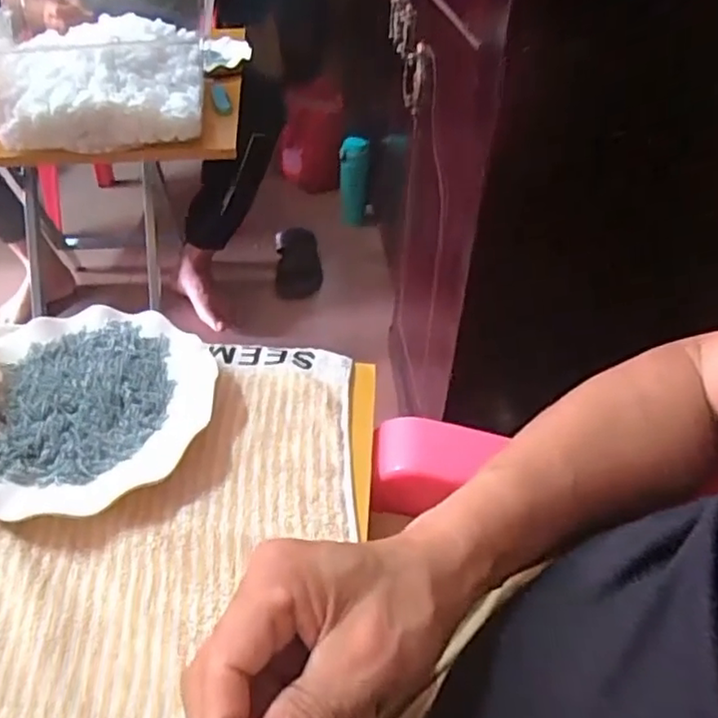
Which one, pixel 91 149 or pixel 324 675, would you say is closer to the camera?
pixel 324 675

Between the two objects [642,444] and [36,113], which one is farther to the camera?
[36,113]

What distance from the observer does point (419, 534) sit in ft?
1.056

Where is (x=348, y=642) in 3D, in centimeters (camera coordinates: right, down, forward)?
(-0.6, 10.5, 25.4)

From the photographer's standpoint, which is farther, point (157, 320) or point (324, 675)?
point (157, 320)

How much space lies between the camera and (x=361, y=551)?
0.282 metres

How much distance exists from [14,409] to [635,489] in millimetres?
380

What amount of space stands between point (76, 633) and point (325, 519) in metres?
0.149

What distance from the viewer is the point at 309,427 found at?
44.2 centimetres

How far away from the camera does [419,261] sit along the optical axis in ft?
2.978

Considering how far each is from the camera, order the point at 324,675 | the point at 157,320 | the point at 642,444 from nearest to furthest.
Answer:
the point at 324,675, the point at 642,444, the point at 157,320

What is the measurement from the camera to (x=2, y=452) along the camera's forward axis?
1.249 ft

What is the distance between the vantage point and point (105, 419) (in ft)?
1.367

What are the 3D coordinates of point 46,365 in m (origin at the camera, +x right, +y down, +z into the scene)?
(-0.231, 0.005, 0.441)

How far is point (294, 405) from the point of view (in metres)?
0.455

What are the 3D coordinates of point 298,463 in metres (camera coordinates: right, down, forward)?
(-0.041, 0.065, 0.414)

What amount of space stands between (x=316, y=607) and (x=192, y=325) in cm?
121.0

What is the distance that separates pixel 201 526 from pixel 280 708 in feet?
0.483

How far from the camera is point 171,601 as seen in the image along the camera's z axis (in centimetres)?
34.2

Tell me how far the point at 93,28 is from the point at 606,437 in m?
0.890

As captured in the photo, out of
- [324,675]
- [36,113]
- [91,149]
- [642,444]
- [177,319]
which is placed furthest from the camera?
[177,319]

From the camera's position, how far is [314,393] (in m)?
0.464

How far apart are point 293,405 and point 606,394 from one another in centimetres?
19.7
